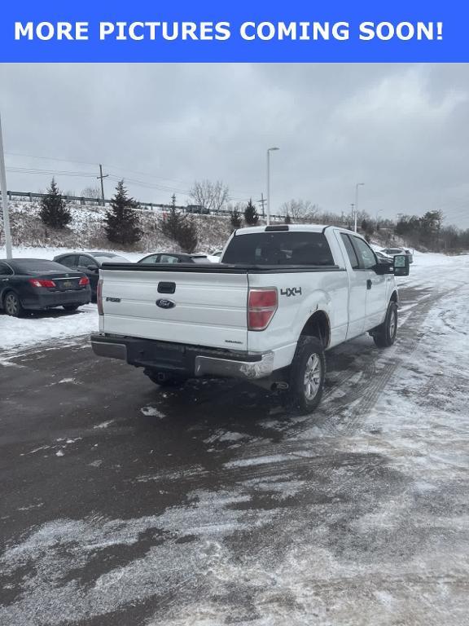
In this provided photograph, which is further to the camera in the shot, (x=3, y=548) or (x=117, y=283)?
(x=117, y=283)

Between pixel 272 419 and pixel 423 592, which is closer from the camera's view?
pixel 423 592

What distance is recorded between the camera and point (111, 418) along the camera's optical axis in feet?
16.0

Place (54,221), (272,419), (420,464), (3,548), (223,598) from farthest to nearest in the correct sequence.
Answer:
1. (54,221)
2. (272,419)
3. (420,464)
4. (3,548)
5. (223,598)

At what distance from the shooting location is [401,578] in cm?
248

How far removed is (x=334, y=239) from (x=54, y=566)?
4.73 meters

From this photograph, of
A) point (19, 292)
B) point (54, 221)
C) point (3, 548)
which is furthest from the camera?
point (54, 221)

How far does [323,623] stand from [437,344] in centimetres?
682

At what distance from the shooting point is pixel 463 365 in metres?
6.75

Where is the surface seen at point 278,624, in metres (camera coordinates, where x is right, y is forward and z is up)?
(0.20, 2.18, -1.46)

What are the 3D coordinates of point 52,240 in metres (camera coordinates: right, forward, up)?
(-13.41, 34.22, 5.31)

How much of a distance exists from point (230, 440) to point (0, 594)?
2.21m

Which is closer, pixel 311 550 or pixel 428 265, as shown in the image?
pixel 311 550

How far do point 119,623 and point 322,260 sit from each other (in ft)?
15.1

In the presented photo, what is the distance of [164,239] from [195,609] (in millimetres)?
40439

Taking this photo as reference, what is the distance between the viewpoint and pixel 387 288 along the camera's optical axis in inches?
307

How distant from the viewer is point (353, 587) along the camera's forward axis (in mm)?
2420

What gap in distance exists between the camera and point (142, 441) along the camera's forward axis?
14.1 feet

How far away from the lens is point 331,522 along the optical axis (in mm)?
3002

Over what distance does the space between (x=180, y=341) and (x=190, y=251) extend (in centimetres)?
3653

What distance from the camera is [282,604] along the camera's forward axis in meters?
2.32

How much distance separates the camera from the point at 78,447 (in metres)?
4.17

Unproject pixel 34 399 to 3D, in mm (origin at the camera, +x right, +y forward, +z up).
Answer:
(-2397, 5570, -1040)
